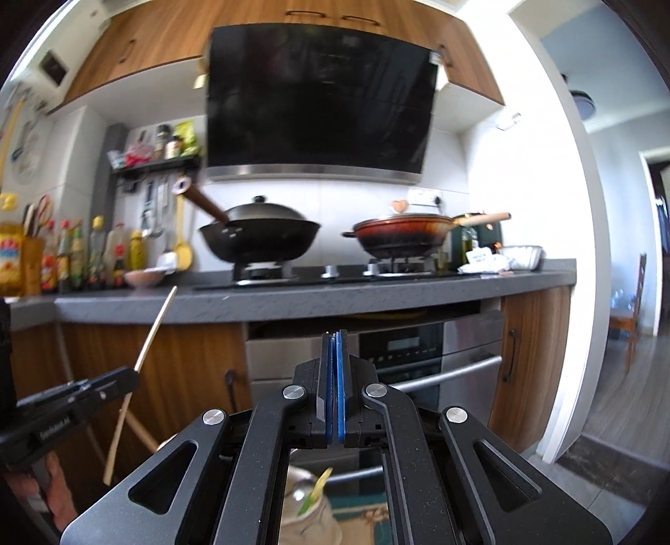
Estimate how far from the lens the surface at (321,441) is.
The camera is separated from the surface at (321,441) by 6.7 cm.
Estimate how far from the lens the surface at (171,400) is.
The camera is separated from the surface at (171,400) by 38.2 cm.
Estimate how far from the lens the surface at (262,255) is.
The camera is separated from the surface at (262,255) by 64.2 cm.
Estimate how far from the lens the surface at (221,294) is.
The camera is separated from the surface at (221,294) by 38.9 cm.
Estimate how far from the lens the surface at (300,99) is.
The camera is separated from the surface at (300,99) by 76.4 cm.
